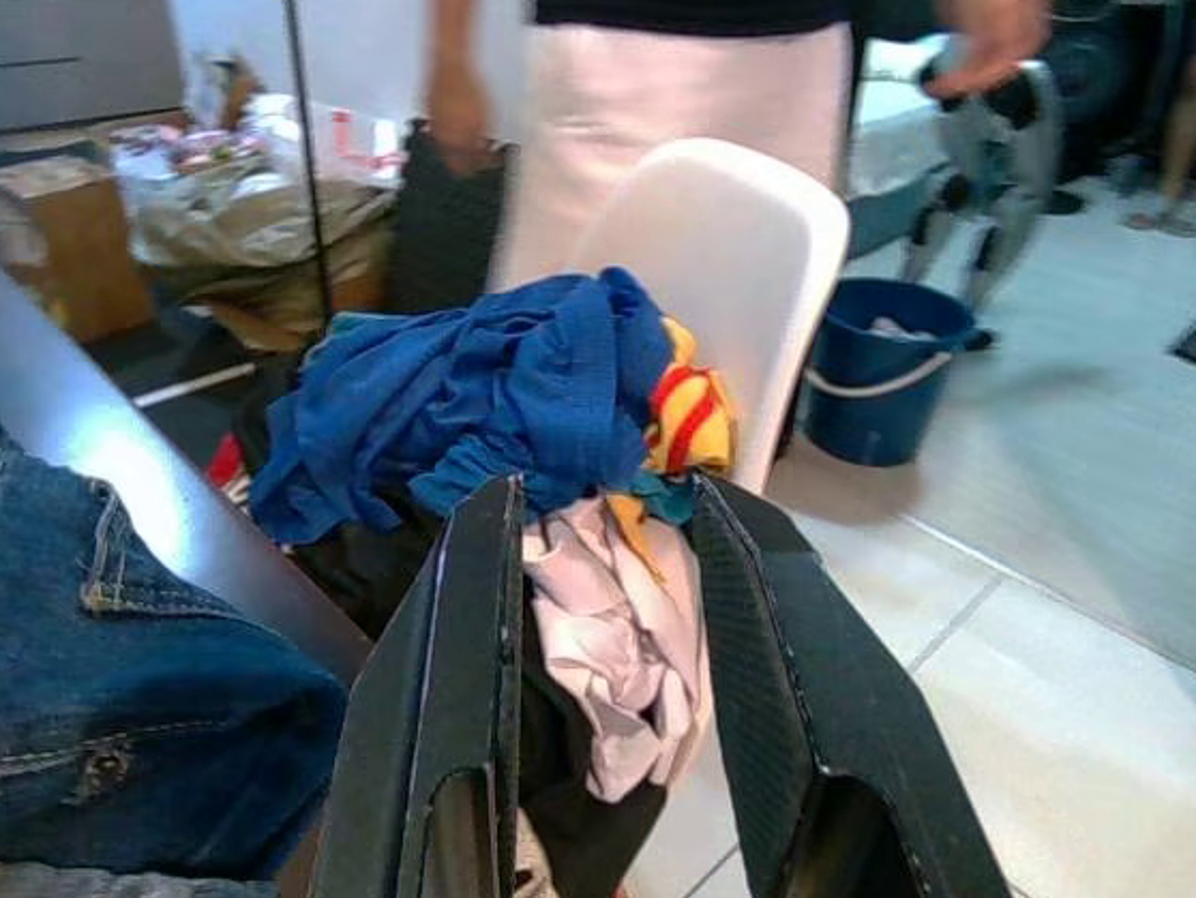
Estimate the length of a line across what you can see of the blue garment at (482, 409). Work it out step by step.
Physical span ~ 23.6 cm
Edges: (273, 452), (664, 372)
Span in pixels = sqrt((664 - 273)**2 + (452 - 372)**2) = 399 px
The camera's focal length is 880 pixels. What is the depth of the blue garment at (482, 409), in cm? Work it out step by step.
Depth = focal length * physical span / span in pixels = 880 * 23.6 / 399 = 52.1 cm
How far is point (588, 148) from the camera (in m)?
0.91
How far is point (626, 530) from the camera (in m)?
0.49
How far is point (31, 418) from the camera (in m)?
0.41
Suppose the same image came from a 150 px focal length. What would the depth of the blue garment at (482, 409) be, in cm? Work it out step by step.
Depth = focal length * physical span / span in pixels = 150 * 23.6 / 399 = 8.9 cm
